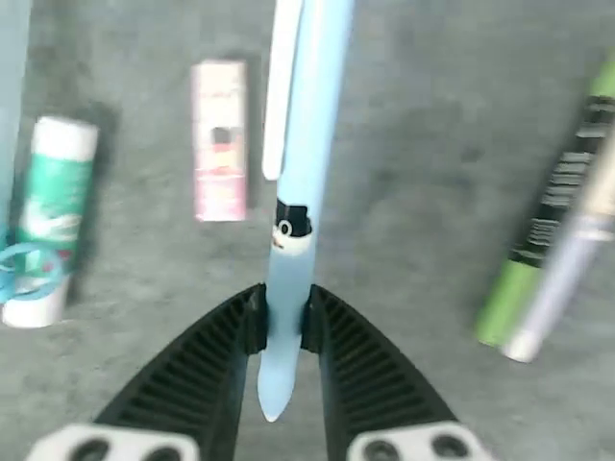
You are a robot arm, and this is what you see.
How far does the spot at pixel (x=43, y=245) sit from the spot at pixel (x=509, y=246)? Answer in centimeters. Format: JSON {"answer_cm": 19.3}
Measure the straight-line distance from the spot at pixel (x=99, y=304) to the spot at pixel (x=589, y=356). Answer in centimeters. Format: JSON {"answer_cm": 23.2}
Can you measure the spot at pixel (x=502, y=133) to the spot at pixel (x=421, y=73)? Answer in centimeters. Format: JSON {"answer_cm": 4.3}
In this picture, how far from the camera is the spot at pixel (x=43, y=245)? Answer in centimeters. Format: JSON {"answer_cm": 16.6}
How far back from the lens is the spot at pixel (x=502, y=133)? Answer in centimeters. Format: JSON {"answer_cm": 18.3}
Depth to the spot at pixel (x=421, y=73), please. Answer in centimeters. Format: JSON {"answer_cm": 17.7}
